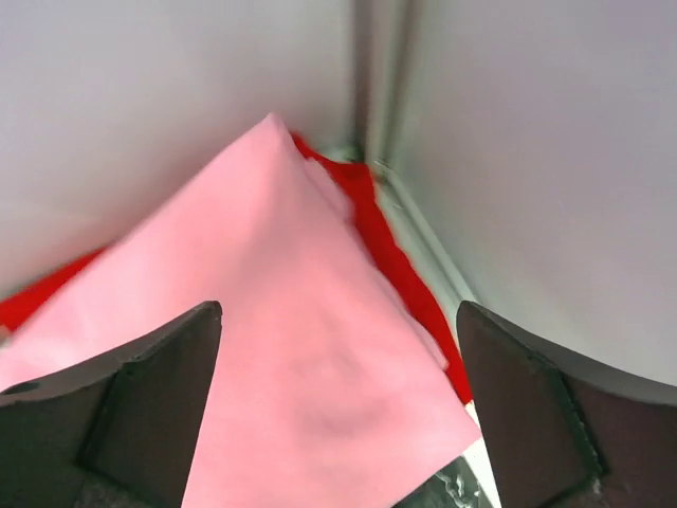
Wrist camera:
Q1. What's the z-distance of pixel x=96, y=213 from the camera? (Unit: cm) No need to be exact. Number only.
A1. 24

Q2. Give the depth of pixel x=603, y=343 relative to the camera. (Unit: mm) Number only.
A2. 179

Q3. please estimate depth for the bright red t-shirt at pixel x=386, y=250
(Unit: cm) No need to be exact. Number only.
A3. 25

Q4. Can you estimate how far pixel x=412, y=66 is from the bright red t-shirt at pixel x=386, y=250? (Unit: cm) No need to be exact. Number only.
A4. 10

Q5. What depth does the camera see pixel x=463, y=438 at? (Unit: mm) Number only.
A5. 219

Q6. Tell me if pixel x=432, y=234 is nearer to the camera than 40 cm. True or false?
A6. true

